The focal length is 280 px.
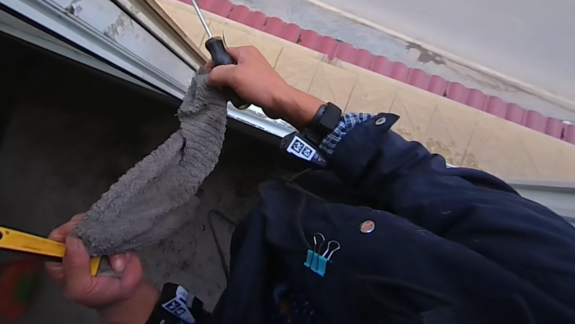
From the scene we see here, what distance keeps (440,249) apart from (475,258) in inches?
0.87

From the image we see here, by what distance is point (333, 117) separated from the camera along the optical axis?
38.4 cm

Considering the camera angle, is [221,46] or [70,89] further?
[70,89]

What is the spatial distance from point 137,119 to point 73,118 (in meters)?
0.303

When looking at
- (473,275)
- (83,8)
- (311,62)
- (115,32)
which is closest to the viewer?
(473,275)

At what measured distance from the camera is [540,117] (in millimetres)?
1324

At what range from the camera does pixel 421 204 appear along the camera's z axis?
0.910ft

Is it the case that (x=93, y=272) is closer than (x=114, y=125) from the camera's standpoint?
Yes

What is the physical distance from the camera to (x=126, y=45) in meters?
0.380

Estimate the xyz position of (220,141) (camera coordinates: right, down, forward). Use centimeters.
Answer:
(-10.2, -3.2, 43.0)

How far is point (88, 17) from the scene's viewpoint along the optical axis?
0.316m

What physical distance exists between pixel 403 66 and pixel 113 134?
1.600m

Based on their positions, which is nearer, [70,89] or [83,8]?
[83,8]

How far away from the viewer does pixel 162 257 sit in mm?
1467

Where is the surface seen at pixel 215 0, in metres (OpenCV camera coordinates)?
(-0.372, -0.835, 1.460)

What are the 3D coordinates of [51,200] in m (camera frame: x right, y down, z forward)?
(-1.248, 0.202, 1.495)

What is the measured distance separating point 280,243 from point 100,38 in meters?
0.325

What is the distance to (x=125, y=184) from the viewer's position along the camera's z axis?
349 millimetres

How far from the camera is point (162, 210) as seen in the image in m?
0.370

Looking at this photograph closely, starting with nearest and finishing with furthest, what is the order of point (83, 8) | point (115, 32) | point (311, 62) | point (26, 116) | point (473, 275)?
1. point (473, 275)
2. point (83, 8)
3. point (115, 32)
4. point (311, 62)
5. point (26, 116)

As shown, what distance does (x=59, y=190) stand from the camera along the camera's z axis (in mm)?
1514

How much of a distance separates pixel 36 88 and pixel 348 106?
1.585m

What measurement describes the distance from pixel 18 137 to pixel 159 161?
5.178 feet
